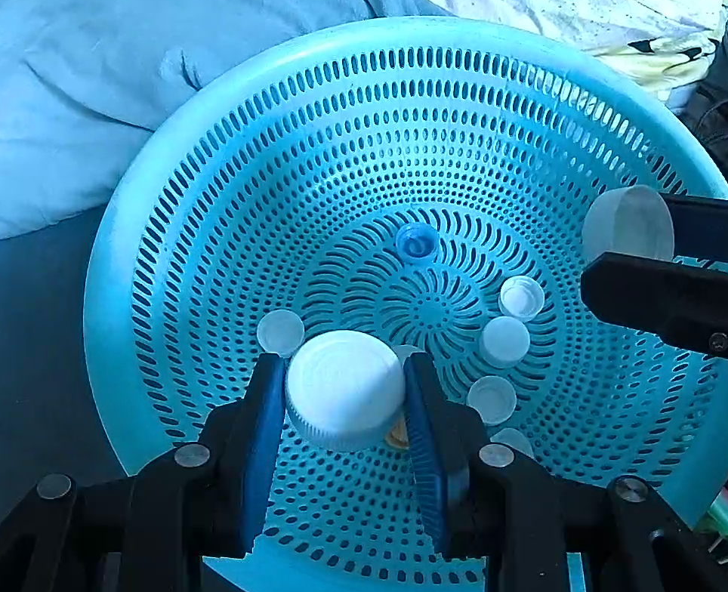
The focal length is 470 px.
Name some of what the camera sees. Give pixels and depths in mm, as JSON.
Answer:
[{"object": "white ribbed cap", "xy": [346, 395], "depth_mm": 115}, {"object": "blue cap", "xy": [417, 244], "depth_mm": 336}, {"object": "larger white lid", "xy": [629, 225], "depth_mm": 111}, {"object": "round turquoise perforated basket", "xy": [263, 97], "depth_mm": 289}]

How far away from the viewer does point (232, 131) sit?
0.919 feet

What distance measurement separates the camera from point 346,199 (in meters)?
0.356

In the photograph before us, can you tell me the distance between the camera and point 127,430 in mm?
173

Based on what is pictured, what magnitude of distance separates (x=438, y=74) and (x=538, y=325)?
0.640ft

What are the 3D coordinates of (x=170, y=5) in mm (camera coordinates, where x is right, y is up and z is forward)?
(-204, 305, 391)

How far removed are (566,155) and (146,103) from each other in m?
0.346

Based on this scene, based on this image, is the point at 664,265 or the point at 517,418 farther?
the point at 517,418

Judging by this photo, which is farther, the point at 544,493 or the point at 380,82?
the point at 380,82

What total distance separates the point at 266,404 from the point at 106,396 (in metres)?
0.122

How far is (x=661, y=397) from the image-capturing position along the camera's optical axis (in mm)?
218

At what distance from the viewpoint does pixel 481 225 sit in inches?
13.49

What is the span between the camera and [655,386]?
0.230 m

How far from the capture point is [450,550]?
70 millimetres

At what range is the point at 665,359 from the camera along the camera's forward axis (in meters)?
0.232

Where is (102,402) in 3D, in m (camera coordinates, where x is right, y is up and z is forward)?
(-0.113, -0.049, 0.176)

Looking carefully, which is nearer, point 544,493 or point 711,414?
point 544,493
